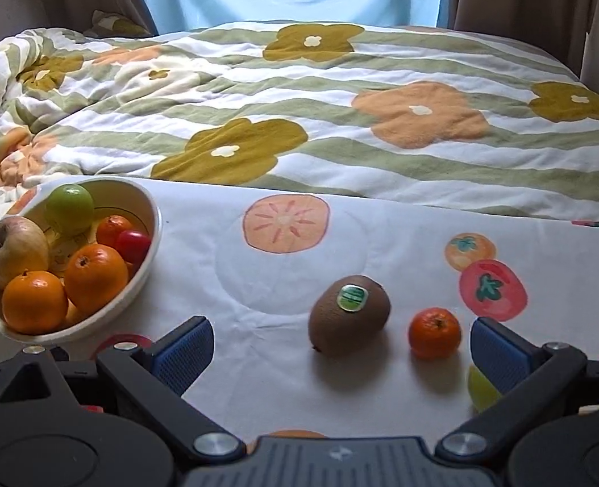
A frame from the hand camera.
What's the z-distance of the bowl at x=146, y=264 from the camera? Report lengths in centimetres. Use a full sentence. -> The bowl at x=146, y=264 appears at a camera distance of 32 cm.
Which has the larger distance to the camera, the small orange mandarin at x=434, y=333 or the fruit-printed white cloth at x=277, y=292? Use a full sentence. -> Of the small orange mandarin at x=434, y=333 and the fruit-printed white cloth at x=277, y=292, the one sitting further away is the fruit-printed white cloth.
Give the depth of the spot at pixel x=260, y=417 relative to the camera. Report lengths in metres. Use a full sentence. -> Along the camera's viewing axis, the spot at pixel x=260, y=417 is 0.26 m out.
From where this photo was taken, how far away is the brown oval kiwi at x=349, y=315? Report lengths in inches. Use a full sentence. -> The distance between the lens and the brown oval kiwi at x=349, y=315 is 11 in.
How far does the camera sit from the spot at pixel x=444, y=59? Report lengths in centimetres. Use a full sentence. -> The spot at pixel x=444, y=59 appears at a camera distance of 97 cm.
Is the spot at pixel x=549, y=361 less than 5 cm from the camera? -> No.
